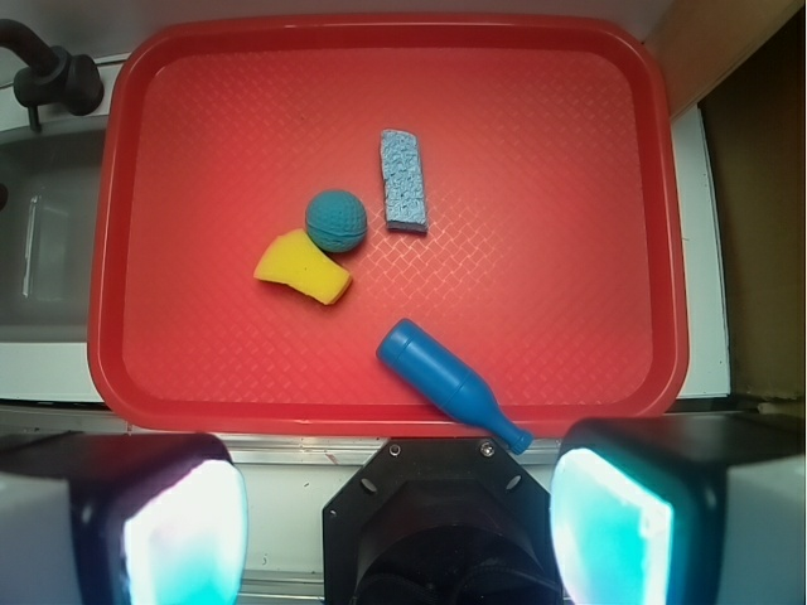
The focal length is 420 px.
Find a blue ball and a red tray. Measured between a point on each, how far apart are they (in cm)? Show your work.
Blue ball: pixel (337, 221), depth: about 27.1 cm
Red tray: pixel (377, 32), depth: about 30.9 cm
Offset in the image plane: about 15.7 cm
Depth offset = 30.9 - 27.1 = 3.8 cm
Total distance = sqrt(offset in the image plane^2 + depth offset^2) = sqrt(15.7^2 + 3.8^2) = 16.2 cm
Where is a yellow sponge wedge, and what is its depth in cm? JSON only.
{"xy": [300, 267], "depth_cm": 27.1}
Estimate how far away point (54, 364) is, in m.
0.30
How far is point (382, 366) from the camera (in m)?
0.29
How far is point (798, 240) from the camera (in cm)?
23.2
